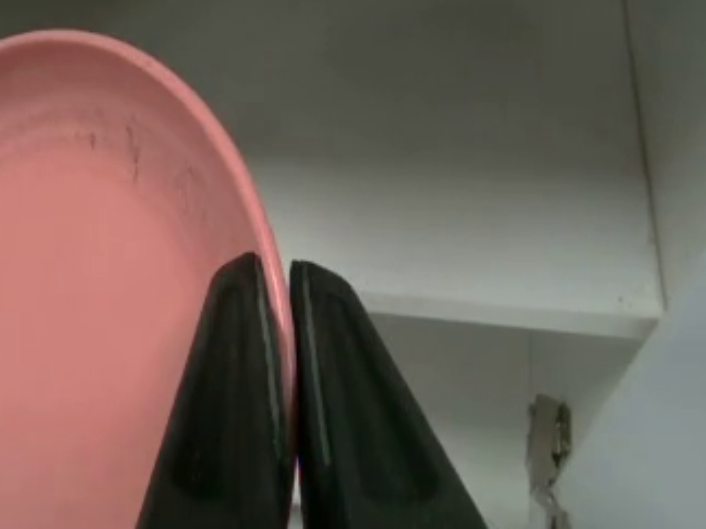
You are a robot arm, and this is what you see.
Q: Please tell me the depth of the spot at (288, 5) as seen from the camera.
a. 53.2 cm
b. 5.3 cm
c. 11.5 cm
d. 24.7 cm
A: a
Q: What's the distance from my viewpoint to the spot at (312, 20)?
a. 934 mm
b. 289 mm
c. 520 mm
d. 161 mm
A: c
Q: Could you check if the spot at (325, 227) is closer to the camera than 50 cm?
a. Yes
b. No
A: a
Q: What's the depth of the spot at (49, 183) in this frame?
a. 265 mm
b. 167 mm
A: b
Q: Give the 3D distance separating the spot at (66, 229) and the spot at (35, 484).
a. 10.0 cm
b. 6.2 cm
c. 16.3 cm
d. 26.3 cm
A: b
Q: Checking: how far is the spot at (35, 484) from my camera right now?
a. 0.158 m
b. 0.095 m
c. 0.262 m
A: a
